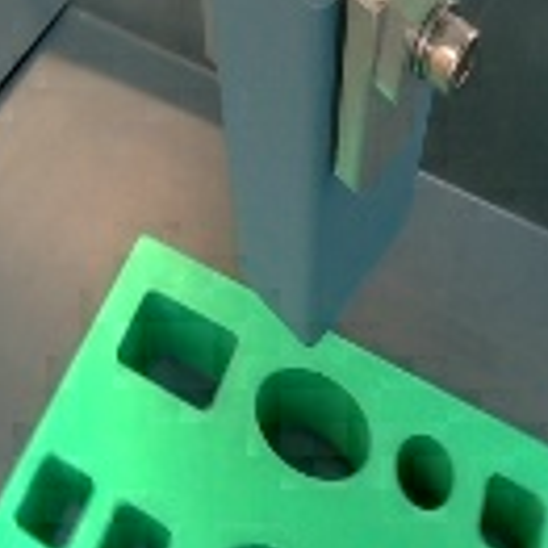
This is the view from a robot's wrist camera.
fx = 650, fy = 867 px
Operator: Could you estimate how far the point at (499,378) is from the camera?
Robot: ~37.1 cm
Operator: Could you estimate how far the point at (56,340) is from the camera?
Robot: ~37.4 cm
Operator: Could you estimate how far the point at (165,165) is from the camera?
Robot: ~43.1 cm
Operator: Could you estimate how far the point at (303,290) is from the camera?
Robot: ~17.2 cm
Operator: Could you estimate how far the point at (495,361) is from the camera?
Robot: ~37.6 cm
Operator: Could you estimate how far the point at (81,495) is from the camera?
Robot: ~31.4 cm
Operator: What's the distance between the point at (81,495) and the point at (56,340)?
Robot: ~8.5 cm
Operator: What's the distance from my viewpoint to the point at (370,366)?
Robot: ~31.7 cm
